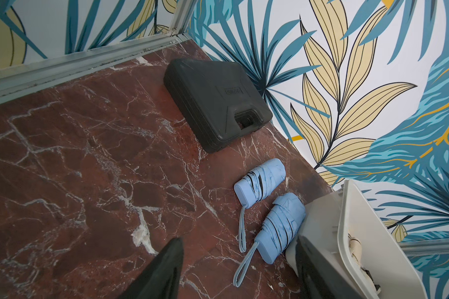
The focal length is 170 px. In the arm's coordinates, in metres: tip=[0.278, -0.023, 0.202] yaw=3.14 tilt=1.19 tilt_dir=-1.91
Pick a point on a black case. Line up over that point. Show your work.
Black case: pixel (219, 101)
Going straight down, the gripper lands at: (143, 259)
Offset right in the picture ≈ 0.055 m
Offset up in the picture ≈ 0.265 m
Picture right, in the arm's axes = (cos(yaw), sin(yaw)) = (cos(3.14), sin(3.14)) = (-1.000, 0.002)
Picture up, in the arm's axes = (-sin(yaw), cos(yaw)) = (-0.002, -1.000)
Move = offset right * picture right + offset up * picture up = 0.055 * (-1.000, 0.002) + 0.265 * (-0.002, -1.000) = (-0.056, -0.265) m
Goal = tip + move = (0.278, -0.023) + (-0.056, -0.265) = (0.222, -0.288) m
Distance to move = sqrt((-0.056)^2 + (-0.265)^2) = 0.271 m
Lined up already (within 0.02 m)? 0.271 >= 0.02, so no
